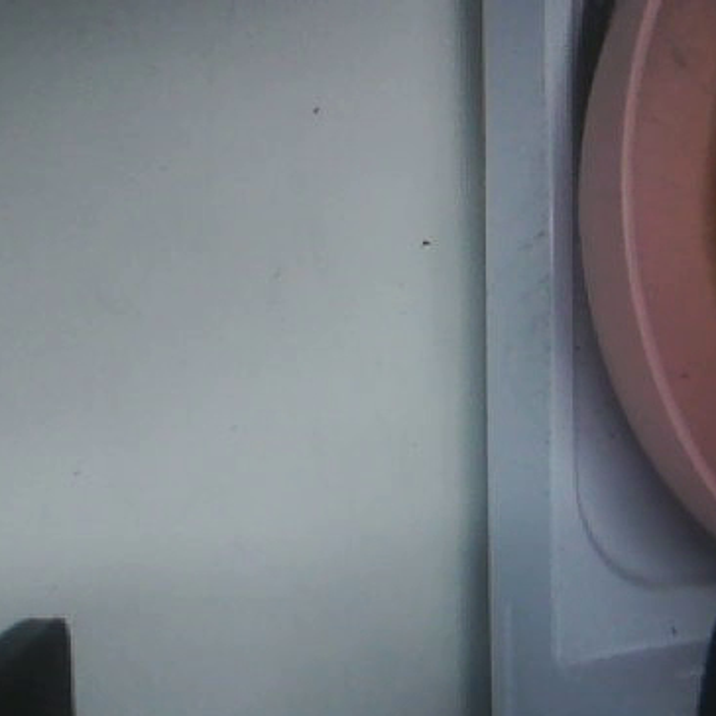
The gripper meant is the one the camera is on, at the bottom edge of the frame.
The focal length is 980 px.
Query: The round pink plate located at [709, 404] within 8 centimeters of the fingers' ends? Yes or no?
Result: No.
